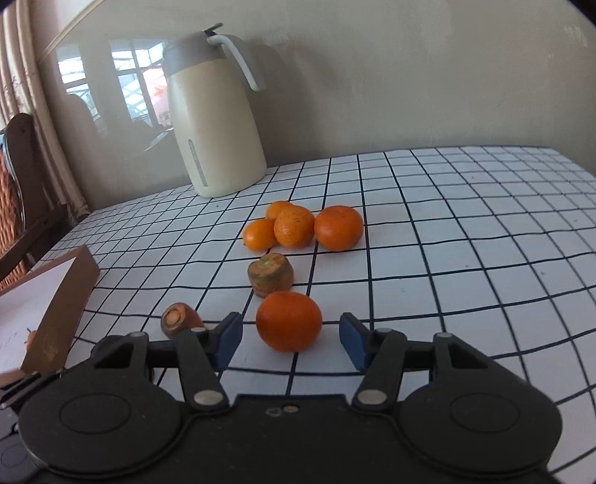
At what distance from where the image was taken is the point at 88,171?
61.4 cm

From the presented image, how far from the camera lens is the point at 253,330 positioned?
190 mm

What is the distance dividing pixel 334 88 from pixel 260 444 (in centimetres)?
50.1

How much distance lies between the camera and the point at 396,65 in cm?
37.1

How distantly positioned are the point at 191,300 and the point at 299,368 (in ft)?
0.407

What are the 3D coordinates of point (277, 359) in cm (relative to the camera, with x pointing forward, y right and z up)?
(16.5, -0.9, -6.8)

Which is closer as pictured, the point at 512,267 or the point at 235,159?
the point at 512,267

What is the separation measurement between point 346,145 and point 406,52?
21.3 centimetres

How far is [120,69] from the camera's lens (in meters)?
0.439

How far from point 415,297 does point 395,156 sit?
0.308m

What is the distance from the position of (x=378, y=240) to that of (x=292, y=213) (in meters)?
0.081

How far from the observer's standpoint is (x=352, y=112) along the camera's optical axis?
0.438 m

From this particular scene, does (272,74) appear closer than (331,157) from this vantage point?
Yes

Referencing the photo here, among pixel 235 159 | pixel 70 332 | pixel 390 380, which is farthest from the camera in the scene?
pixel 235 159

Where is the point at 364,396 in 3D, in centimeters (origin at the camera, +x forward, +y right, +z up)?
(5.7, 1.7, -3.4)

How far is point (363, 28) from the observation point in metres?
0.344

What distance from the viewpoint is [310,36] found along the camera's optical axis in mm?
370

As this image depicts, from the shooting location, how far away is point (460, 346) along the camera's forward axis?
0.075m

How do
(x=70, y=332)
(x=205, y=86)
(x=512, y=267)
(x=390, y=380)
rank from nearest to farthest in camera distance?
(x=390, y=380) → (x=512, y=267) → (x=70, y=332) → (x=205, y=86)

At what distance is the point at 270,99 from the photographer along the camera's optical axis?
1.478ft

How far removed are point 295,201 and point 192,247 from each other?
5.53 inches

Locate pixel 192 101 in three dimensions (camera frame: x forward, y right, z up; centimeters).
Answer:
(34.5, -14.4, 22.0)
